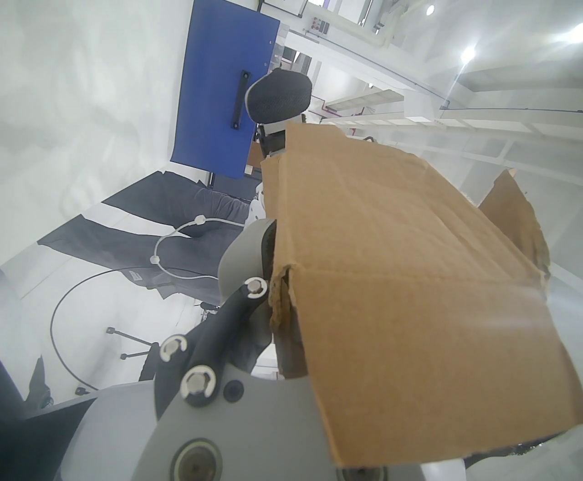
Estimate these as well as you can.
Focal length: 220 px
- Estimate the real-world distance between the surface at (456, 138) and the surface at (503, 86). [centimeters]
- About 129.1 cm
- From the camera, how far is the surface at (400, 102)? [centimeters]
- About 583.5 cm
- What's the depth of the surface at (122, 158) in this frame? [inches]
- About 12.7 in
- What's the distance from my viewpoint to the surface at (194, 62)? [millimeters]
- About 478 mm
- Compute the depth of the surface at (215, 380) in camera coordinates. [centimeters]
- About 6.0 cm
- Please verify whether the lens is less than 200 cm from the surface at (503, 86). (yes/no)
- No
